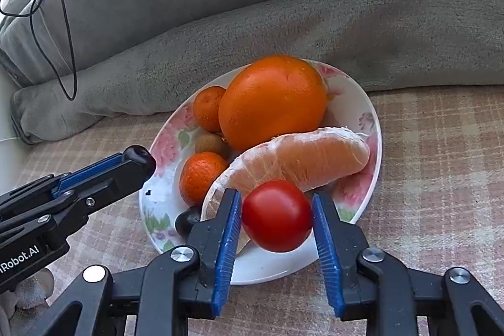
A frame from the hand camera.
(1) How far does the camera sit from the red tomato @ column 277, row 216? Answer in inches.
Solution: 4.5
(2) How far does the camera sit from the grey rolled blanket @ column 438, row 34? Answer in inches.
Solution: 7.1
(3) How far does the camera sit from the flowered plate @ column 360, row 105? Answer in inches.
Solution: 7.3
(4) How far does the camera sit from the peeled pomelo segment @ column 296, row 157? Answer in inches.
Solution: 6.1
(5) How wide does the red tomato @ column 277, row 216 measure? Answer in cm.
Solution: 3.1
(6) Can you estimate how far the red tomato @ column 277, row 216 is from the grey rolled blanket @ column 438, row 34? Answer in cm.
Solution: 16.8
